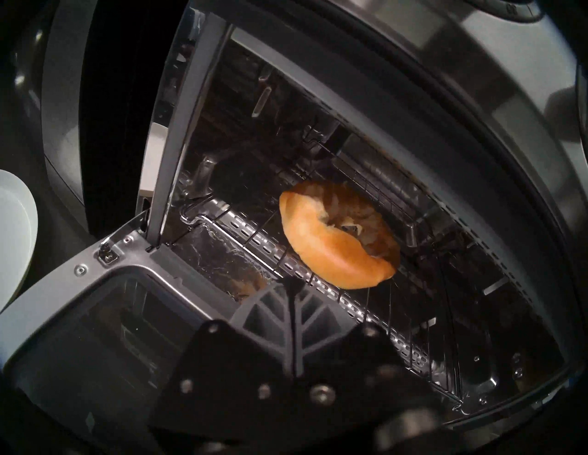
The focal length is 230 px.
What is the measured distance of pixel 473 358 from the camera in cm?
19.2

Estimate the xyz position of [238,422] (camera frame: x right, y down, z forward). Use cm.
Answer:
(-1.2, 4.4, 4.2)

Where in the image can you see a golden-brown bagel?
[337, 242]

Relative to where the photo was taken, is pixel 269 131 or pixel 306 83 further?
pixel 269 131

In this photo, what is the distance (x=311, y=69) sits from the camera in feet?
0.262

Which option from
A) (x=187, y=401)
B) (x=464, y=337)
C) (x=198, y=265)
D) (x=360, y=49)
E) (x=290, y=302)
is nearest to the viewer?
(x=187, y=401)

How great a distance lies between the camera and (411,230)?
40.2cm

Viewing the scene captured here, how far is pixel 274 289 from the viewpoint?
10.3 centimetres

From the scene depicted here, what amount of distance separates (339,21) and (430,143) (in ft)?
0.173

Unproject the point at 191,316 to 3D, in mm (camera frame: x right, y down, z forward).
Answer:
(-72, 68, 154)

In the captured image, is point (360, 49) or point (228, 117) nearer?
point (360, 49)

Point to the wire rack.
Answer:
(411, 321)

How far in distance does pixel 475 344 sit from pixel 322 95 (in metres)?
0.289

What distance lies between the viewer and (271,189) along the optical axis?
318 millimetres

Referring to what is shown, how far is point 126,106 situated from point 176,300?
0.137m

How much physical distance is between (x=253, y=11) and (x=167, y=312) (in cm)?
18.7

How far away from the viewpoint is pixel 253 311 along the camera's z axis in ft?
0.286

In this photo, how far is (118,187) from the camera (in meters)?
0.169

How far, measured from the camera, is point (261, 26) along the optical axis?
0.076 meters
